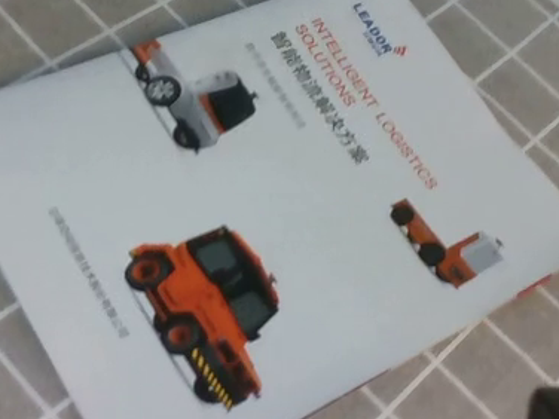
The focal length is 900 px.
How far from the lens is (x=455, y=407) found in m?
0.439

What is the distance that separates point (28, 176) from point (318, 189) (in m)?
0.149

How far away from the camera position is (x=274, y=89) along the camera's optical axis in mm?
496

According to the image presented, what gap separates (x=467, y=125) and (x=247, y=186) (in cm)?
14.4

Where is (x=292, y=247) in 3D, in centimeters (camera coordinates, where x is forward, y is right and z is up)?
(45.3, 0.6, -1.9)

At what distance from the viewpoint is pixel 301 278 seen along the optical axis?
0.446 m

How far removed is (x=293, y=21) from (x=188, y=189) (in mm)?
133

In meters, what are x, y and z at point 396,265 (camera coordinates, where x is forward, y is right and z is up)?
(0.466, 0.060, -0.029)

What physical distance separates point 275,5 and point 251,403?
237 millimetres

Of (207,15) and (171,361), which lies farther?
(207,15)

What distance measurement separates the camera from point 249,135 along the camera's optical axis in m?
0.477

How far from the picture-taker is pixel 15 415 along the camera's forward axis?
375 millimetres

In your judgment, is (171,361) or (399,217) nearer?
(171,361)

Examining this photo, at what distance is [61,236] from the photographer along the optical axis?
0.417 meters

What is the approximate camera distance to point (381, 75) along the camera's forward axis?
20.61 inches

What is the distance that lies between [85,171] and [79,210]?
0.070 feet

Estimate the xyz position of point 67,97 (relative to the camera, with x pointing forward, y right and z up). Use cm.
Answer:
(45.2, -10.7, 5.7)

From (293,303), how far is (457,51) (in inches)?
8.14

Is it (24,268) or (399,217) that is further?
(399,217)

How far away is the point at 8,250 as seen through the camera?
1.329ft

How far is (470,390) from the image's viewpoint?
44.6 centimetres
